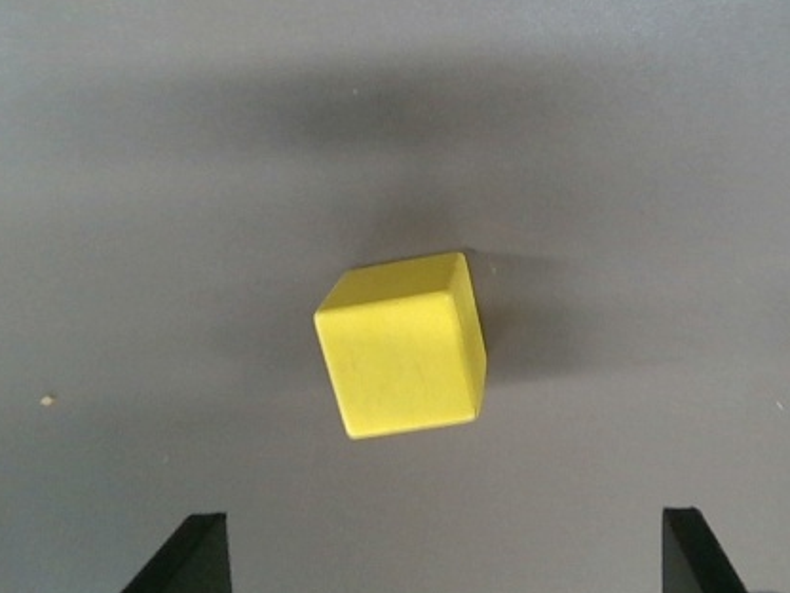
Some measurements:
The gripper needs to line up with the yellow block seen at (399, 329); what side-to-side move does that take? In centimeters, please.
That's 2.1 cm to the left.
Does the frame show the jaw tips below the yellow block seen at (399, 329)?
Yes.
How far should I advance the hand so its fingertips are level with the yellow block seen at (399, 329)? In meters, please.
Roughly 0.094 m ahead of the tips.
